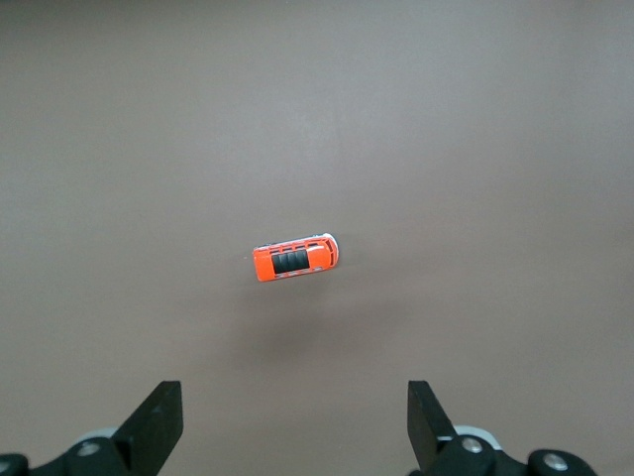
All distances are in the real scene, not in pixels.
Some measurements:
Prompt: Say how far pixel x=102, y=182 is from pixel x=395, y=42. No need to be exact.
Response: 48 centimeters.

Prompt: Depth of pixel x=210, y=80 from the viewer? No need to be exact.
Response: 55 centimeters.

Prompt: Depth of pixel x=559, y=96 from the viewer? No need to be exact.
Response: 56 centimeters.

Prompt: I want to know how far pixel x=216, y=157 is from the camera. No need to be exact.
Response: 57 centimeters.

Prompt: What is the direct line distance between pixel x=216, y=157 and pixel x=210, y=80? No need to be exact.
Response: 11 centimeters.

